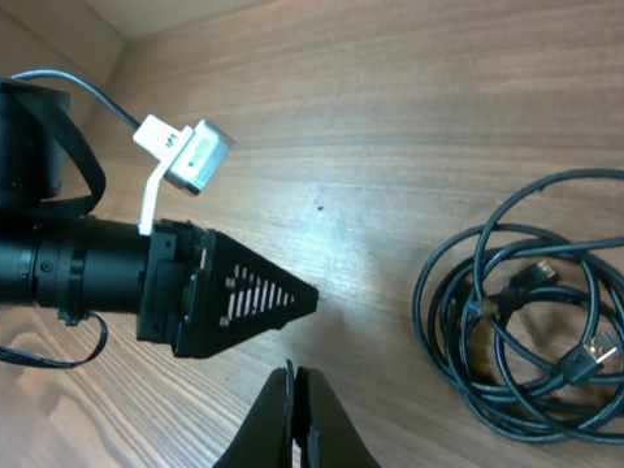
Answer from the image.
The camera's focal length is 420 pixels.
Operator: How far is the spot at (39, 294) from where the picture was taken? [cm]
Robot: I'd estimate 22.2 cm.
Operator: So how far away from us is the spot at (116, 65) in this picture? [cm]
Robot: 84.0 cm from the camera.
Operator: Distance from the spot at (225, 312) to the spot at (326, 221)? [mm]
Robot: approx 204 mm
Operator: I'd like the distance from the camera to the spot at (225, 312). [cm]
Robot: About 22.3 cm from the camera.
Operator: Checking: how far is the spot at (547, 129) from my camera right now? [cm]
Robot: 33.0 cm from the camera.
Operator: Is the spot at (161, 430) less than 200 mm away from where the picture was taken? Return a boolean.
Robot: false
